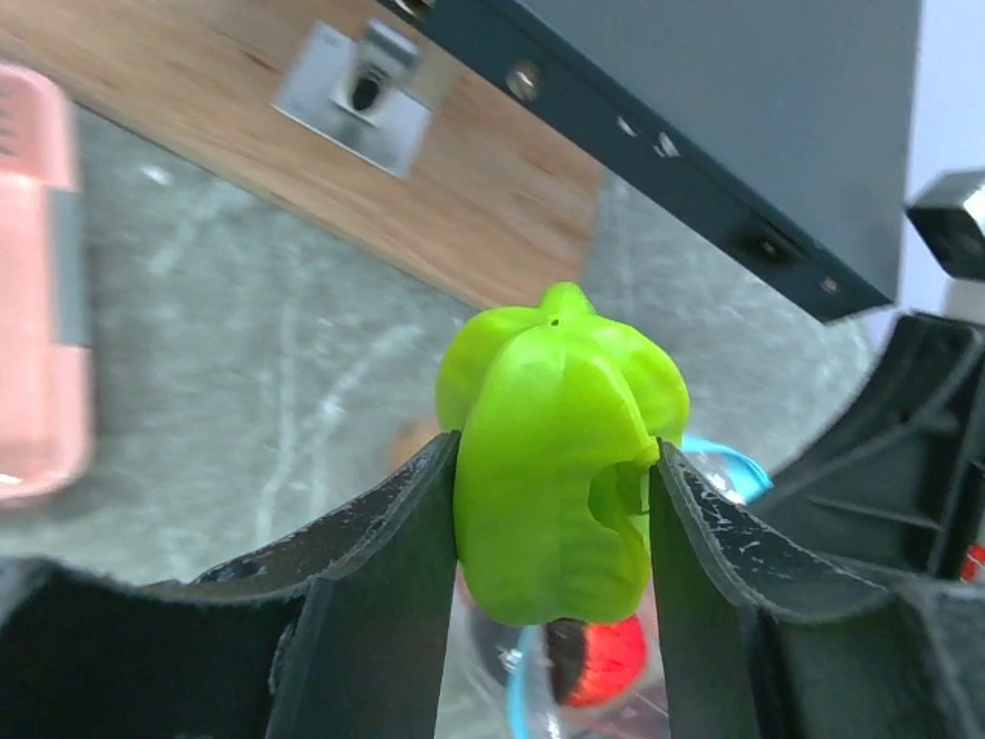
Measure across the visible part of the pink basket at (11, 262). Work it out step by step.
Actual size: about 20.8 cm
Opposite edges: (13, 68), (13, 502)
Apparent size = 502 - 68 = 434 px
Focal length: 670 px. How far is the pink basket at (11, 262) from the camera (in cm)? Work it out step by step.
Distance from the camera = focal length * actual size / apparent size = 670 * 20.8 / 434 = 32.1 cm
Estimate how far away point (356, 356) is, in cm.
45.8
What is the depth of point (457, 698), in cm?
42.5
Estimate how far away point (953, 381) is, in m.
0.242
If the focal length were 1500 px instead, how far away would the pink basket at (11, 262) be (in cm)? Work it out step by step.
Distance from the camera = focal length * actual size / apparent size = 1500 * 20.8 / 434 = 71.9 cm
